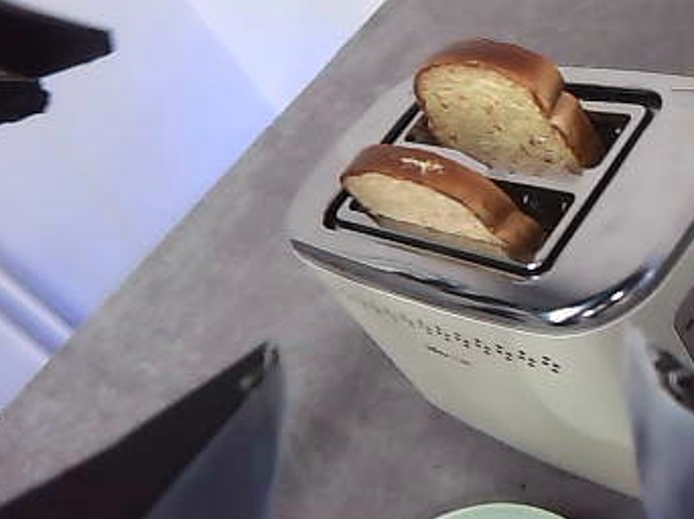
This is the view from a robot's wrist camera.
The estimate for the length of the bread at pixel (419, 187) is 99 millimeters.
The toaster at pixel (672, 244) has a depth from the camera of 374 millimeters.
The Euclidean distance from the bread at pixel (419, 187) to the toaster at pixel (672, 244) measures 115 millimeters.
